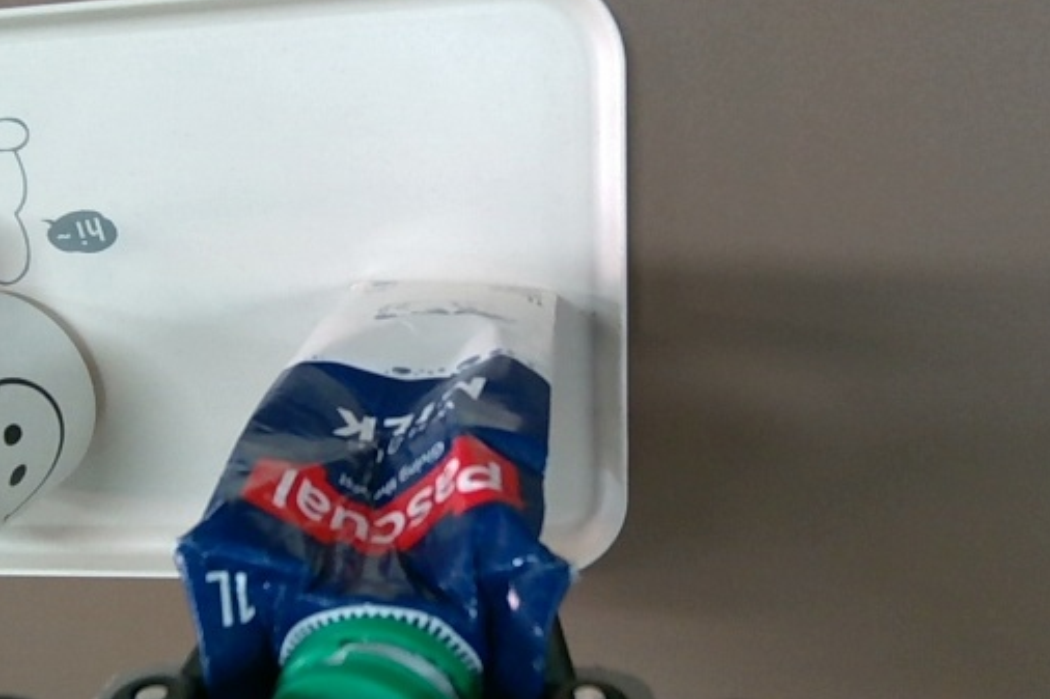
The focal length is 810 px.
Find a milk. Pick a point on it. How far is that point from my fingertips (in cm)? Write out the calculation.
Where the fingertips would meet: at (396, 631), depth ≈ 16.4 cm
Milk: at (384, 525), depth ≈ 12.8 cm
Ahead = object depth − fingertip depth = 12.8 − 16.4 = -3.6 cm
Right of the fingertips ≈ 0.1 cm
Down from the fingertips ≈ -3.0 cm
Distance = √(ahead² + right² + down²) = √((-3.6)² + 0.1² + (-3.0)²) = 4.7 cm
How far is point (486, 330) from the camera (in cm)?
19.0
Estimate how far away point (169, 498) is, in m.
0.329
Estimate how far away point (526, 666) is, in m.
0.118
